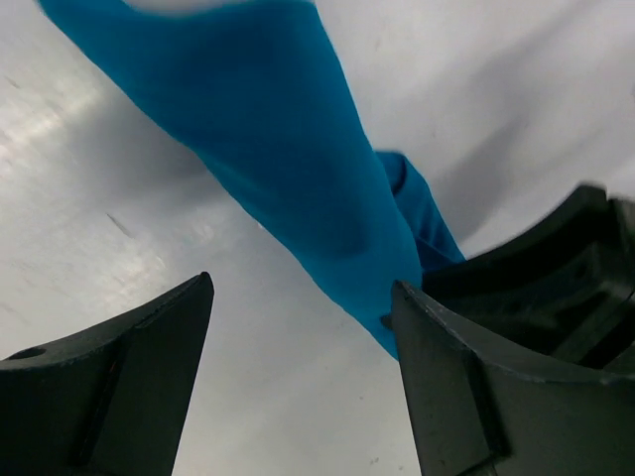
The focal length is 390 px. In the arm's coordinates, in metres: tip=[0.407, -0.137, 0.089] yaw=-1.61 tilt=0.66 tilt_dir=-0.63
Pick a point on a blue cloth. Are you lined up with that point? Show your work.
Blue cloth: pixel (347, 223)
Spot straight below the gripper: (251, 227)
Gap right in the picture ~ 0.041 m
Gap up in the picture ~ 0.009 m
Picture right, in the arm's axes = (cos(yaw), sin(yaw)) = (cos(-1.61), sin(-1.61)) = (-0.039, -0.999)
Picture up, in the arm's axes = (-sin(yaw), cos(yaw)) = (0.999, -0.039)
Move = gap right * picture right + gap up * picture up = 0.041 * (-0.039, -0.999) + 0.009 * (0.999, -0.039) = (0.007, -0.041) m
New position = tip + move = (0.407, -0.137) + (0.007, -0.041) = (0.414, -0.178) m
Length of the move = sqrt(0.007**2 + (-0.041)**2) = 0.042 m
Lined up (within 0.02 m)? 0.042 >= 0.02, so no
